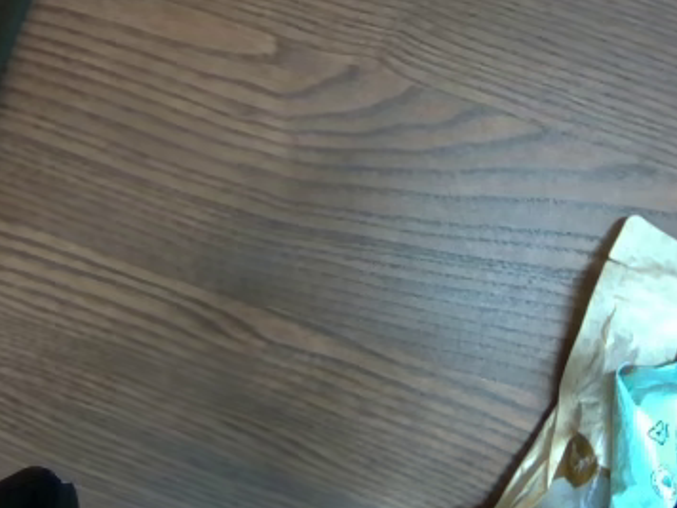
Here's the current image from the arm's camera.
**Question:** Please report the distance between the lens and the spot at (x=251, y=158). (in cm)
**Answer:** 29.4

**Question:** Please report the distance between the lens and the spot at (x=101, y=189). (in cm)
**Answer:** 29.7

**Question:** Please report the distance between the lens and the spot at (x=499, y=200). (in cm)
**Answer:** 28.7

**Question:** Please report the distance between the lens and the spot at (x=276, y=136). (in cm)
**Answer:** 29.4

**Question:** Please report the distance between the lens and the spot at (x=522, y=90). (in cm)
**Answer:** 29.0

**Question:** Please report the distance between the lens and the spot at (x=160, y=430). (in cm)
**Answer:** 28.9

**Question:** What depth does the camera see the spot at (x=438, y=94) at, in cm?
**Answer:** 29.1

